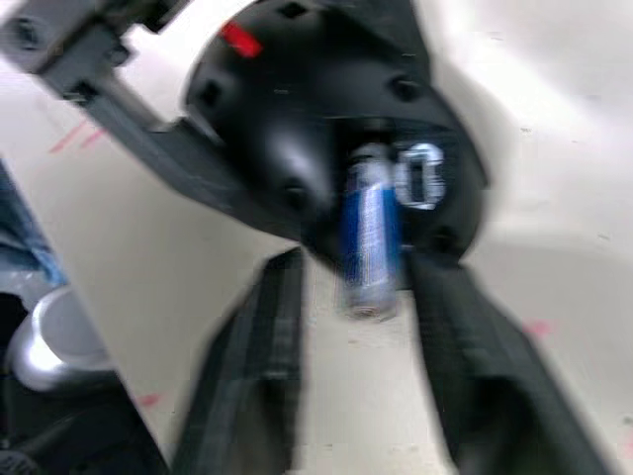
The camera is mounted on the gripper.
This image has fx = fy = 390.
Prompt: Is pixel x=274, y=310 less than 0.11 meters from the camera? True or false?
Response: true

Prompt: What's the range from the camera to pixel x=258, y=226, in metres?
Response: 0.117 meters

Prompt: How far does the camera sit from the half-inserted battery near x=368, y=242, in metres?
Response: 0.093 meters

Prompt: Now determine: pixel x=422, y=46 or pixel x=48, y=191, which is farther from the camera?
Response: pixel x=48, y=191

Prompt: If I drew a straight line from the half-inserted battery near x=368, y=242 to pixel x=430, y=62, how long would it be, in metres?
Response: 0.058 meters

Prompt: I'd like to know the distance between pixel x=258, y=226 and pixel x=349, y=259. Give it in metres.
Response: 0.034 meters

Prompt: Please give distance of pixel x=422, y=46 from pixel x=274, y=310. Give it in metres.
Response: 0.087 meters

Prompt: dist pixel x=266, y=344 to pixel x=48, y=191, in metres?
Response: 0.152 meters

